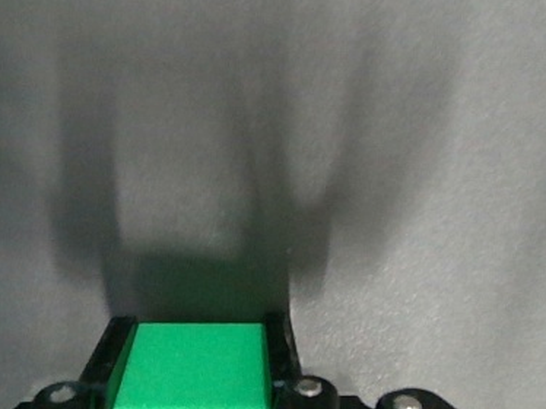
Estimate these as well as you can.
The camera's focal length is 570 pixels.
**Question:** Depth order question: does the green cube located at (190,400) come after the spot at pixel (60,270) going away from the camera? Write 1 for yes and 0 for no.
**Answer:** 0

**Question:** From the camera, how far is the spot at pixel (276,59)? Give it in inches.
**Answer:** From where the picture was taken, the spot at pixel (276,59) is about 5.0 inches away.

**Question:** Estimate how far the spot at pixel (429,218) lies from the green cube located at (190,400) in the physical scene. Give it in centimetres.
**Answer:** Measured point to point, the green cube located at (190,400) and the spot at pixel (429,218) are 7.1 centimetres apart.

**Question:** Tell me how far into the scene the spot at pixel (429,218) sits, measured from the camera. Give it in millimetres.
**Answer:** Measured from the camera, the spot at pixel (429,218) is 141 millimetres away.

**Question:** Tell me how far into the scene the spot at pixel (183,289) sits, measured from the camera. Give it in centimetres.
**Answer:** From the lens, the spot at pixel (183,289) is about 15.2 centimetres away.

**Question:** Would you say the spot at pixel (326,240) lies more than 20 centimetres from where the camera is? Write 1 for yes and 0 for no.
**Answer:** 0

